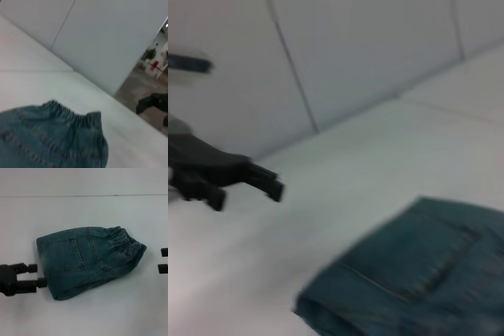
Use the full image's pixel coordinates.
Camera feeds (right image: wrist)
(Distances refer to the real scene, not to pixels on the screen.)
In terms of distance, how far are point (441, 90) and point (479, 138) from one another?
10.54 inches

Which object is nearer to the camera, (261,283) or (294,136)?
(261,283)

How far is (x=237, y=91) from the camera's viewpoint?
0.857 meters

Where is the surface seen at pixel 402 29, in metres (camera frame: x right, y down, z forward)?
(0.148, -0.306, 0.947)

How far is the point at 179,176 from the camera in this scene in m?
0.443

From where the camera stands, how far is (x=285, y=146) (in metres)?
0.934

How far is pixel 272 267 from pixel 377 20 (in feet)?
1.973

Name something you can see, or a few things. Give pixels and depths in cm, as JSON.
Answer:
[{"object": "shorts", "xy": [437, 279], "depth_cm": 43.2}]

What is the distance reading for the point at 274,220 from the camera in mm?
661

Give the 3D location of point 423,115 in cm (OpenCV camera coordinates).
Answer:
(16.9, -10.1, 82.3)

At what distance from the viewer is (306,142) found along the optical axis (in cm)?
91.7

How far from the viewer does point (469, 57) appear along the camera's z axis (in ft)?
3.412

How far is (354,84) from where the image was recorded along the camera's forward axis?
37.55 inches

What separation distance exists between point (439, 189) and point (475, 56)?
57.8 centimetres

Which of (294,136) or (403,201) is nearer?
(403,201)

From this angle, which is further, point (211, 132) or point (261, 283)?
point (211, 132)

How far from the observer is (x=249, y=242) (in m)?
0.628

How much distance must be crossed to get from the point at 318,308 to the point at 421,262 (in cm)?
12.2
